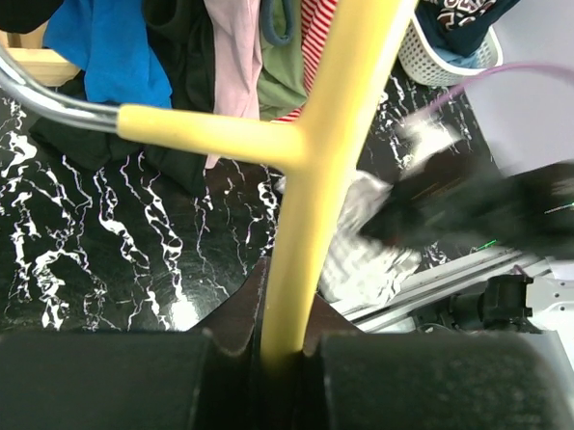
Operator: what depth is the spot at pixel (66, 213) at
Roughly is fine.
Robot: 445 mm
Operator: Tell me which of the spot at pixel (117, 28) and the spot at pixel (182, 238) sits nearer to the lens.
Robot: the spot at pixel (117, 28)
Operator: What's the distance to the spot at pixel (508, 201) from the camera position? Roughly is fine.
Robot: 331 mm
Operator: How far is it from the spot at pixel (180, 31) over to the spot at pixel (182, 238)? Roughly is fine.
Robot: 247 mm
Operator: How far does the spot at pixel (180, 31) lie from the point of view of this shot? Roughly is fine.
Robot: 385 mm
